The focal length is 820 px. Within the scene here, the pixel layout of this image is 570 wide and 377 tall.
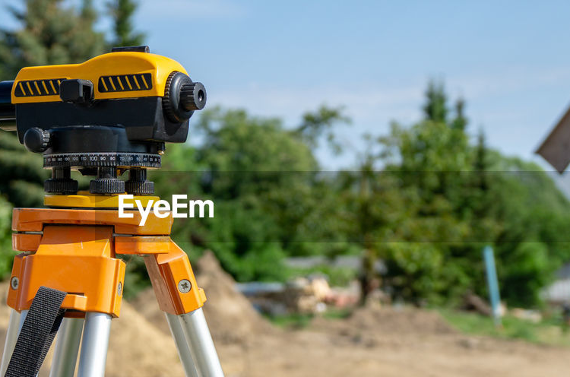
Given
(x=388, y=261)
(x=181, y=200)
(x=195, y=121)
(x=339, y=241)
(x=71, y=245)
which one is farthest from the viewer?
(x=195, y=121)

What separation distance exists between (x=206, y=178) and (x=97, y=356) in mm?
26695

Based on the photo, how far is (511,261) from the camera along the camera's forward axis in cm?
2400

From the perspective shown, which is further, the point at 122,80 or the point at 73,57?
the point at 73,57

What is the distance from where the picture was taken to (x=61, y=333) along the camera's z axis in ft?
5.66

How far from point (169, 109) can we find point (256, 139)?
127ft

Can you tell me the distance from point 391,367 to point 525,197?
16.9m

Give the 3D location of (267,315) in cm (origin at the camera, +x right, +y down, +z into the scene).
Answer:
(-38, 282, 1820)

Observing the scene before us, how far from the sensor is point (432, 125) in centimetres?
2030

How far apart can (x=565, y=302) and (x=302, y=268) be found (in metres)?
7.55

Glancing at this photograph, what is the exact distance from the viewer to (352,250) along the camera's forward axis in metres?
21.3

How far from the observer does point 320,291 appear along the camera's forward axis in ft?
69.0

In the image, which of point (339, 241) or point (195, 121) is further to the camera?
point (195, 121)

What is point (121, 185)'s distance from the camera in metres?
1.67

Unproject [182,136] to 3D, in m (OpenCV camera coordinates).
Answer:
(-0.21, -0.11, 1.71)

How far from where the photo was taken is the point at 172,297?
1684 millimetres

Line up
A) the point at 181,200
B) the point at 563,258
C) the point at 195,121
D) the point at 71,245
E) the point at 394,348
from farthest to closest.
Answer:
1. the point at 195,121
2. the point at 563,258
3. the point at 394,348
4. the point at 181,200
5. the point at 71,245

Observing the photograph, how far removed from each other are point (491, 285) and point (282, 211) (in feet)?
16.6

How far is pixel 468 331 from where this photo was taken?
1742 cm

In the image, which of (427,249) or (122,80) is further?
(427,249)

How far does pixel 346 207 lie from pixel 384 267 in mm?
4662

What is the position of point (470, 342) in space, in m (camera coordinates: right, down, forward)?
(3.48, 2.89, 15.61)

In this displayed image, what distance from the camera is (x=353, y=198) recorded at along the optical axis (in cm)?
1870
